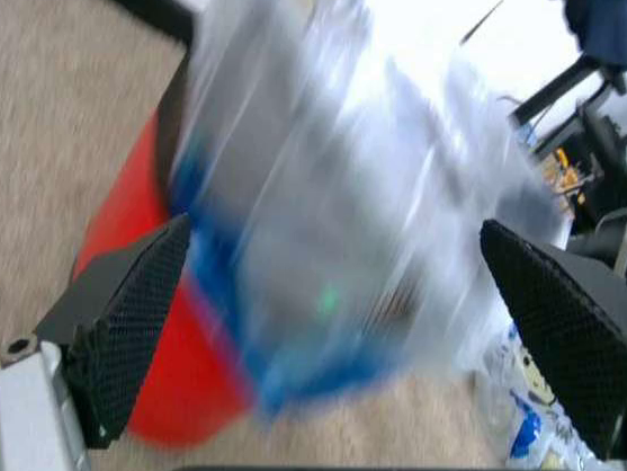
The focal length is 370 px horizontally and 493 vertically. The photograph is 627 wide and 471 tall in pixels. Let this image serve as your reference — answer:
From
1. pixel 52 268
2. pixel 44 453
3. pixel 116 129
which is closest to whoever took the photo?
pixel 44 453

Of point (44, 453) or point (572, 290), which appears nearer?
point (44, 453)

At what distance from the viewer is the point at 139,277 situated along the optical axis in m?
0.089

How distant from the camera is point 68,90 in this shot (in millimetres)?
362

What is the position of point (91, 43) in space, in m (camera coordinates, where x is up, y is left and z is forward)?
(0.163, 0.252, 0.402)

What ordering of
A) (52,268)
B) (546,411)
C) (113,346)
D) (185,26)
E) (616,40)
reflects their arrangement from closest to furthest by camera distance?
(113,346) < (52,268) < (185,26) < (546,411) < (616,40)

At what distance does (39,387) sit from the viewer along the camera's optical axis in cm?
6.4

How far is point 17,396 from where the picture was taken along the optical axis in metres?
0.062

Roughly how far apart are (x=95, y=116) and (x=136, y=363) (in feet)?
1.186

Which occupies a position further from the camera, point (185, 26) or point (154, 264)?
point (185, 26)

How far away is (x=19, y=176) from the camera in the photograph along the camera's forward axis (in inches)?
11.87

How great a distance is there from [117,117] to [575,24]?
1.092 metres

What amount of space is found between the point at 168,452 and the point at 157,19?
0.400m

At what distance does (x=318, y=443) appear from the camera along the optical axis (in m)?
0.451

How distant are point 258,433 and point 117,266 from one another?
1.110 feet

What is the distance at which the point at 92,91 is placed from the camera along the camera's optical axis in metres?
0.383

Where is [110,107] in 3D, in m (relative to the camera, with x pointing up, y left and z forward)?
(0.106, 0.225, 0.395)

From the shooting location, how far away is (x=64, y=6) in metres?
0.389

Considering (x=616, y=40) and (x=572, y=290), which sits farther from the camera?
(x=616, y=40)

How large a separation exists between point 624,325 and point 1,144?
40.3 centimetres

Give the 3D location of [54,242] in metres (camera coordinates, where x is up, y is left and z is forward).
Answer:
(-0.005, 0.223, 0.306)

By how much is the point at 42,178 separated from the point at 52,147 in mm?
29

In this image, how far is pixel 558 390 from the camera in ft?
0.294
